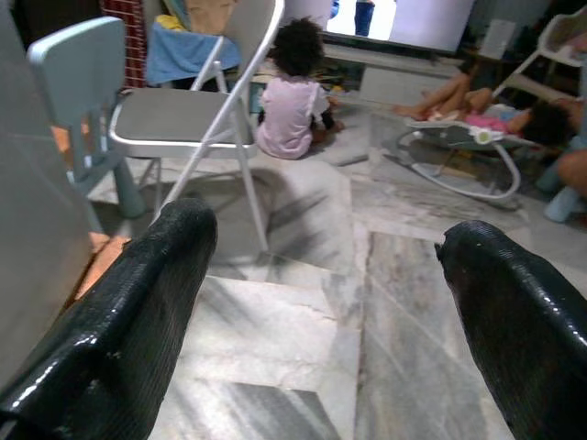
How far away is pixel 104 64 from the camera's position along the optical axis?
0.901 meters

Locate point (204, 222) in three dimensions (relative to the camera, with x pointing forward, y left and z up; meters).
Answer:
(0.099, 0.024, -0.002)

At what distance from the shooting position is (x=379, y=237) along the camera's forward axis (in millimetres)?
1289

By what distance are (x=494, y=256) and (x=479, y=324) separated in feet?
0.057

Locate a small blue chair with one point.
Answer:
(78, 63)

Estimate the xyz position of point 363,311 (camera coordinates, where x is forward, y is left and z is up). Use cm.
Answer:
(105.4, -20.0, -27.1)

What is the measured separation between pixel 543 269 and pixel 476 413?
999 millimetres

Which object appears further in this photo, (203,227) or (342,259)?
(342,259)

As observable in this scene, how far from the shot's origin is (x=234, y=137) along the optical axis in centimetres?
90.3

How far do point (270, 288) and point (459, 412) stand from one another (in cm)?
56.5

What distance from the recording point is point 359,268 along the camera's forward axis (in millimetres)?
1173

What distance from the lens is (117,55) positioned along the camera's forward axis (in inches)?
37.68

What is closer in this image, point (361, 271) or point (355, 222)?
point (361, 271)

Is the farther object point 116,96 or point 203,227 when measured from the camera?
point 116,96

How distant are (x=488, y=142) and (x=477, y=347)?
62.27 inches

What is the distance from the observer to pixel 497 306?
0.078 metres

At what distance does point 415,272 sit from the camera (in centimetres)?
118.3

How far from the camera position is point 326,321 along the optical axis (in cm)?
101.5
